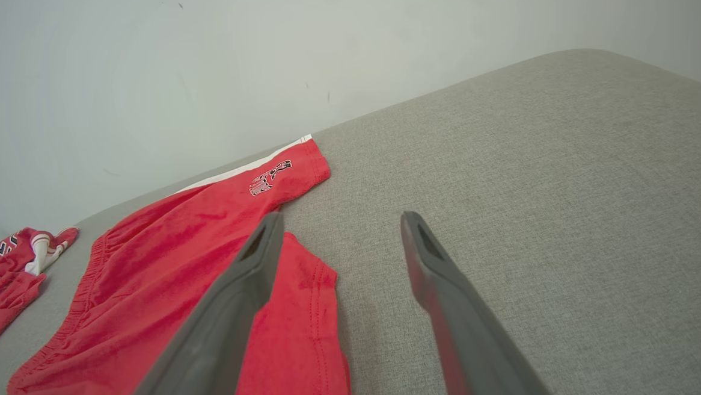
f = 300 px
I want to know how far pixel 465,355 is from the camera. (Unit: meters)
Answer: 0.064 m.
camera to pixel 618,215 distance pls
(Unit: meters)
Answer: 0.202 m.
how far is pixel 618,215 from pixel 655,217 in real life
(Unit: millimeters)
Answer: 21 mm.
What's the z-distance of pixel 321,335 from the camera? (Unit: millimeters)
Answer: 189 mm.
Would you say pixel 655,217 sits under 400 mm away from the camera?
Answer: Yes.
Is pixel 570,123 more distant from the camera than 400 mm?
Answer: No.
